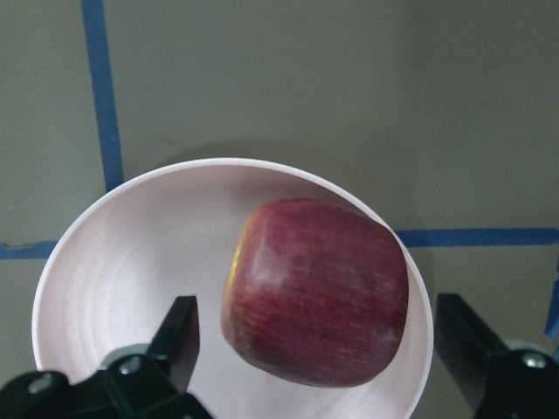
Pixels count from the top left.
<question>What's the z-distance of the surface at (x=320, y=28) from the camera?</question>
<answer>About 18.7 cm.</answer>
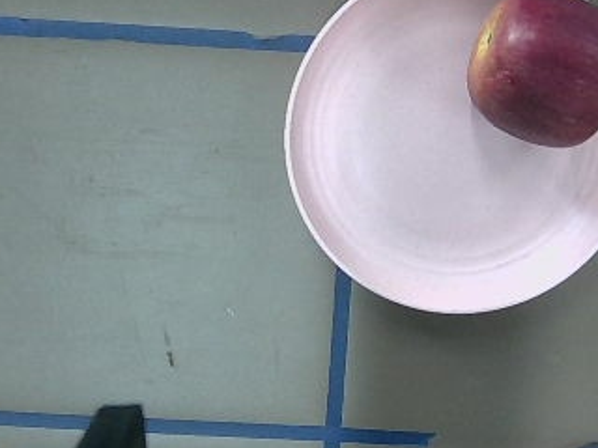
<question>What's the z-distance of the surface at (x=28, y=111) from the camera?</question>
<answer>About 50.7 cm.</answer>
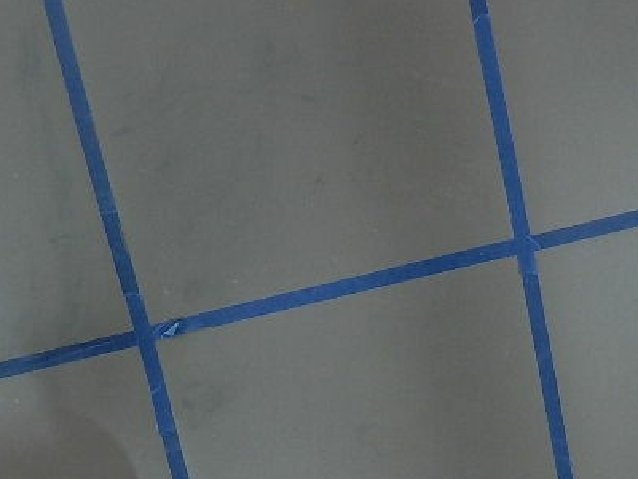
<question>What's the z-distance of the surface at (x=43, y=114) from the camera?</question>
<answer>About 42.1 cm.</answer>
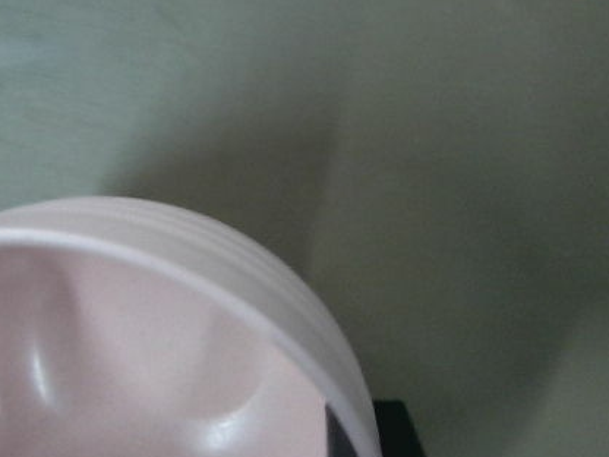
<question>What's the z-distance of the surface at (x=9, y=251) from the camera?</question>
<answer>About 16.4 cm.</answer>
